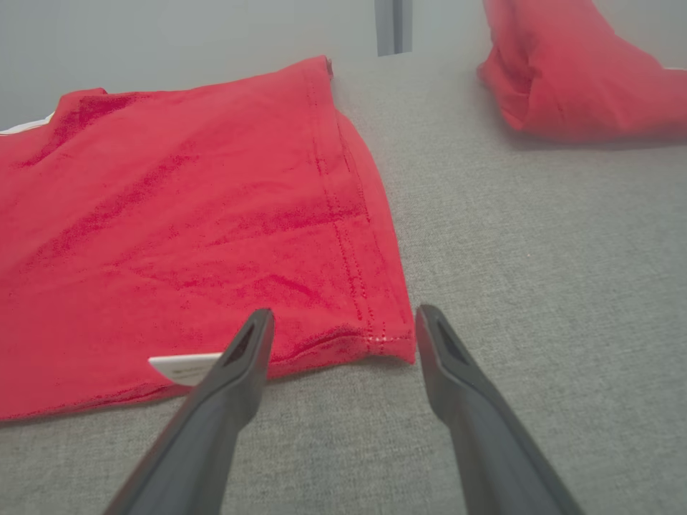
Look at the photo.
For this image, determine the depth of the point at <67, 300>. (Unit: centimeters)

In camera coordinates, the point at <67, 300> has a depth of 16.0 cm.

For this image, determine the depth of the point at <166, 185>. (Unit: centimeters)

In camera coordinates, the point at <166, 185> has a depth of 21.1 cm.

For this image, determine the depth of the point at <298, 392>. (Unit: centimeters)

In camera coordinates, the point at <298, 392> has a depth of 12.7 cm.

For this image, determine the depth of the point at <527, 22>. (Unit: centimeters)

In camera coordinates, the point at <527, 22> has a depth of 21.6 cm.

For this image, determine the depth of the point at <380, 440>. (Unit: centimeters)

In camera coordinates, the point at <380, 440> has a depth of 11.6 cm.

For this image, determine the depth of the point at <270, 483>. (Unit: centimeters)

In camera coordinates, the point at <270, 483> has a depth of 11.0 cm.

